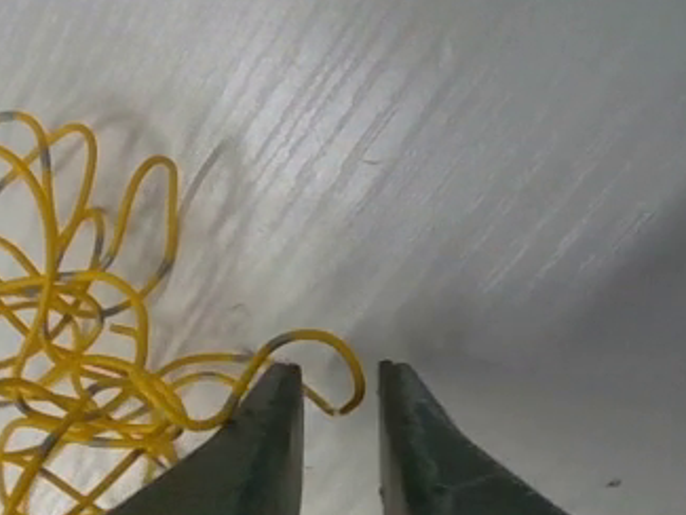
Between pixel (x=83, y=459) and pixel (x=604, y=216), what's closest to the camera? pixel (x=604, y=216)
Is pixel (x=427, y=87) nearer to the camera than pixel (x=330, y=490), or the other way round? pixel (x=427, y=87)
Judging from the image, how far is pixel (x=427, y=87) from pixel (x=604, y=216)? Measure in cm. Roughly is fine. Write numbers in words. three centimetres
